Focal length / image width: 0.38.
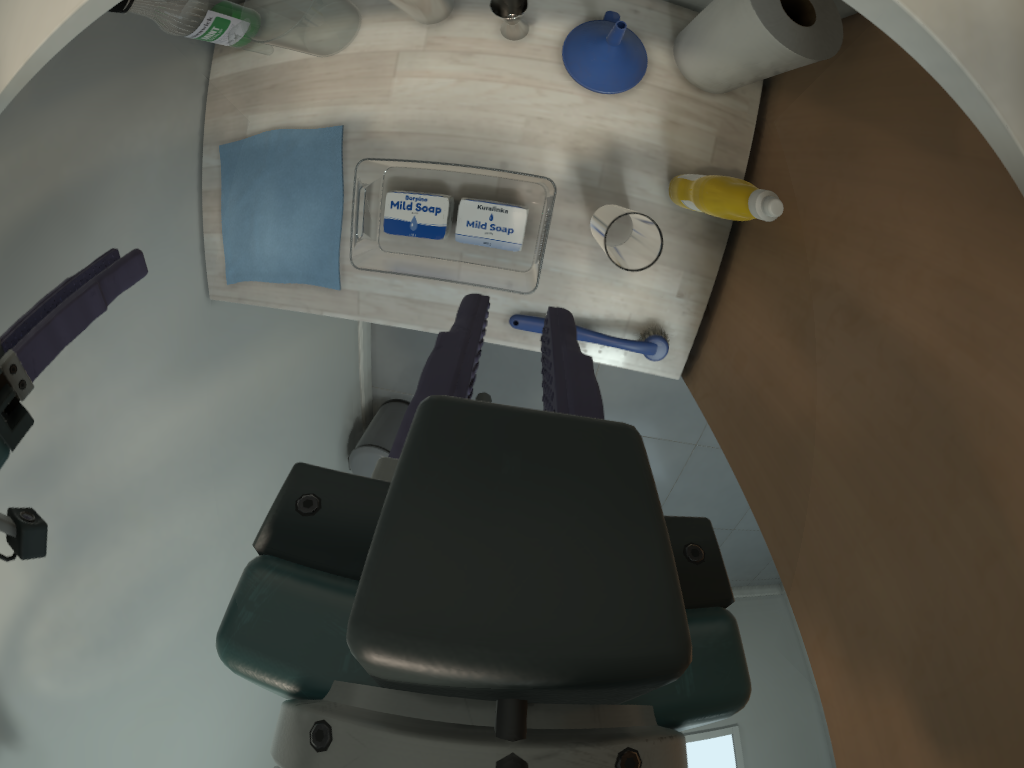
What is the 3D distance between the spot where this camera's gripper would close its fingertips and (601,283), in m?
0.415

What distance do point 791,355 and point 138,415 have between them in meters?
0.965

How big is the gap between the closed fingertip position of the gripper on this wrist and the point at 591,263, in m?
0.406

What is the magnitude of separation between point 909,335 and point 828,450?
0.128 metres

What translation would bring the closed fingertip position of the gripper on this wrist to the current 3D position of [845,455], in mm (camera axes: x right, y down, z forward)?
(283, 90, 75)

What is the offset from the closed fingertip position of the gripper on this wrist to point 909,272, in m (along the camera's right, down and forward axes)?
(0.312, -0.059, 0.015)

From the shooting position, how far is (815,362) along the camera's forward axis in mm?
301

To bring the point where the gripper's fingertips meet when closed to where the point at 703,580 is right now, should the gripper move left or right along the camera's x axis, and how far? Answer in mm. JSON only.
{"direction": "right", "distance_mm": 31}

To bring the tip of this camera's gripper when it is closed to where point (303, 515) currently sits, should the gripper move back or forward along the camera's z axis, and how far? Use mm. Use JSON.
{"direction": "back", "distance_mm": 112}

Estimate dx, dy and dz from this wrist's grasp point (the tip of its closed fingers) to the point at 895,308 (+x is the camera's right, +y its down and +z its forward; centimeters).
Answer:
(30.6, -3.2, 3.2)

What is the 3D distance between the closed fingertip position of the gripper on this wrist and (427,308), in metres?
0.447

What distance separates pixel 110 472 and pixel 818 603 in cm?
94.8

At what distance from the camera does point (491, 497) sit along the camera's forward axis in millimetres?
39

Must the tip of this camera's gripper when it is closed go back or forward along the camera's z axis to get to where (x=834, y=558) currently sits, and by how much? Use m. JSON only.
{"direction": "forward", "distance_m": 0.056}

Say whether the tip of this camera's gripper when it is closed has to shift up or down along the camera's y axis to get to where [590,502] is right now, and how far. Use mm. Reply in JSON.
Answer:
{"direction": "down", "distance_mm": 41}

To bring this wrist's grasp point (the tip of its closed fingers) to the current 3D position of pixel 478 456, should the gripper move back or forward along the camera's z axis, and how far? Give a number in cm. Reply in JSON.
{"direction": "back", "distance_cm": 12.3}

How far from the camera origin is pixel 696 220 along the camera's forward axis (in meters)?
0.479

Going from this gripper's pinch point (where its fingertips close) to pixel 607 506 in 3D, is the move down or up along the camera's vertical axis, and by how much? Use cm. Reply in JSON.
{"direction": "down", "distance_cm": 4.2}

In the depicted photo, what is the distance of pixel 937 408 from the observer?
151 mm

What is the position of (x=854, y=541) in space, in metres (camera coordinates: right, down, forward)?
(0.274, 0.126, 0.206)
